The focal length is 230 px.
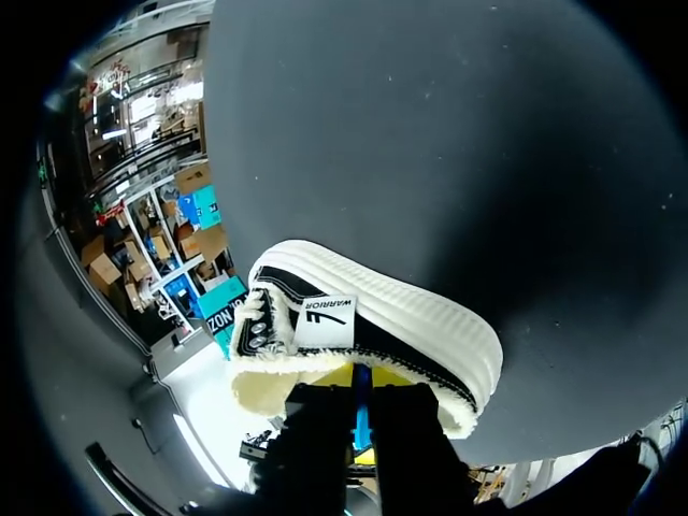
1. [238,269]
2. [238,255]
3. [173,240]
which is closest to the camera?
[238,255]

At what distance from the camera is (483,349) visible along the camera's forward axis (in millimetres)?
97

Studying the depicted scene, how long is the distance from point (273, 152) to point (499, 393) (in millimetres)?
263

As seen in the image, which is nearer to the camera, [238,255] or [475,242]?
[475,242]

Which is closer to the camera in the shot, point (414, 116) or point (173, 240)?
point (414, 116)

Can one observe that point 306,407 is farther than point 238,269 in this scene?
No

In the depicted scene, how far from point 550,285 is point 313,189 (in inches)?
6.29

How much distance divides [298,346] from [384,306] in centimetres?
5.5

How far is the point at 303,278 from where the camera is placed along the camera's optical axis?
0.555 ft

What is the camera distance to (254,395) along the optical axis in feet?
0.420

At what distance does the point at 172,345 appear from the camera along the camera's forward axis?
2639 millimetres

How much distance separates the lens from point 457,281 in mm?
110

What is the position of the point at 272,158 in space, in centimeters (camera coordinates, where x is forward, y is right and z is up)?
(17.5, -7.8, 10.4)

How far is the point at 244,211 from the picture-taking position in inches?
11.57

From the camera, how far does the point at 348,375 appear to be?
95 millimetres

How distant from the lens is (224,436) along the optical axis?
219.5 cm

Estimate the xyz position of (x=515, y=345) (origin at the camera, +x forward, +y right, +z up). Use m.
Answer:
(0.097, 0.086, -0.039)

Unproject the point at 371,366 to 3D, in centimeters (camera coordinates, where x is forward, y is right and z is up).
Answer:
(10.6, 0.6, -4.6)

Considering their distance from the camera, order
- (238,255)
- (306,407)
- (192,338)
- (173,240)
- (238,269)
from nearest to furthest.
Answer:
(306,407), (238,255), (238,269), (173,240), (192,338)

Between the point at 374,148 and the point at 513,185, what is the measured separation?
71 millimetres

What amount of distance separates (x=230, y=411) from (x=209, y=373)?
27.55 inches

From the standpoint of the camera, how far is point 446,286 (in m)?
0.116

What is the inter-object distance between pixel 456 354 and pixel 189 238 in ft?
9.647
